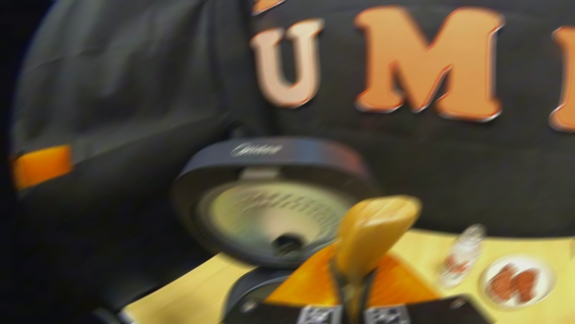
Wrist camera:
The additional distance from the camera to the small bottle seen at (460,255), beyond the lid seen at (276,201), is 8.5 cm.
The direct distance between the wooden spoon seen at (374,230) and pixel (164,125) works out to 86.2 cm.
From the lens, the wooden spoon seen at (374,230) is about 9.1 cm away.
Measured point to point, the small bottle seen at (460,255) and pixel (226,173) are 41.1 cm apart.
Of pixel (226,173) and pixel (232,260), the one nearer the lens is pixel (226,173).
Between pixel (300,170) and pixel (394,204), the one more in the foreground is pixel (394,204).
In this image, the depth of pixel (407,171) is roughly 57.5 cm.
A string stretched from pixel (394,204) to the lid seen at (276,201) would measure 13.3 cm.
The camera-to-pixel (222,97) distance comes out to 95.5 cm.
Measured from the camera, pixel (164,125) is 77.0 cm away.
